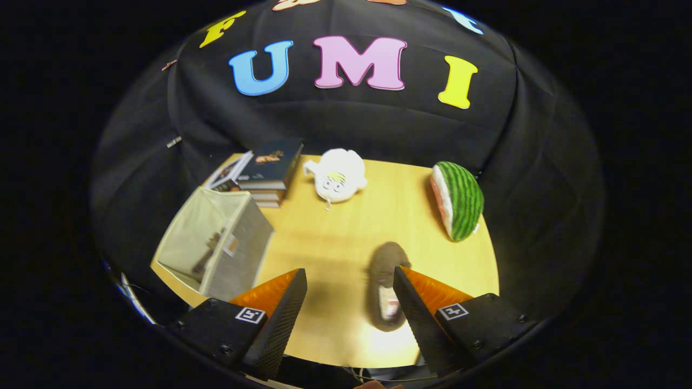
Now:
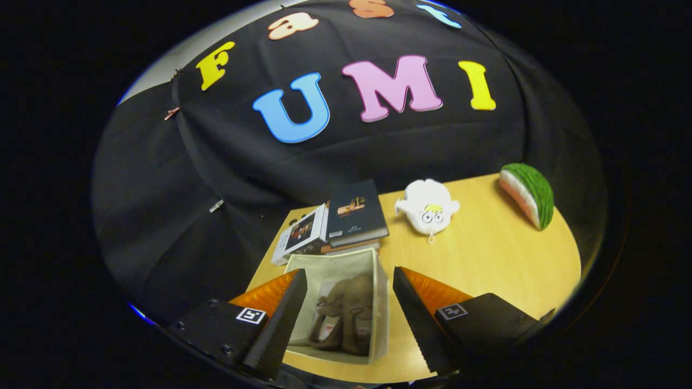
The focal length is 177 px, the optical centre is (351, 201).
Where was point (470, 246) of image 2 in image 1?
[362, 224]
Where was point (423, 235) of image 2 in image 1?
[322, 200]
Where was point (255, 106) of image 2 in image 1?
[230, 62]
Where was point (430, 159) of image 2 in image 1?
[370, 135]
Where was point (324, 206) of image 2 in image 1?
[250, 153]
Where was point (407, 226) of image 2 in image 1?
[313, 188]
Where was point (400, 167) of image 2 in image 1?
[338, 136]
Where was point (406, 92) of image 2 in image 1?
[368, 69]
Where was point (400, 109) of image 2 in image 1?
[355, 82]
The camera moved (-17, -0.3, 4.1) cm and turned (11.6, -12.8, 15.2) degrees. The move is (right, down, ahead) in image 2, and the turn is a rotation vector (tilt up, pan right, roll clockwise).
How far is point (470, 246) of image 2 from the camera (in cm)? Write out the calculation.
Same point in image 1: (362, 224)
Lens distortion: too large to triangulate
Estimated depth ≈ 40.1 cm
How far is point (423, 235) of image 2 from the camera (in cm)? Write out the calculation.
Same point in image 1: (322, 200)
Lens distortion: too large to triangulate
Estimated depth ≈ 50.2 cm
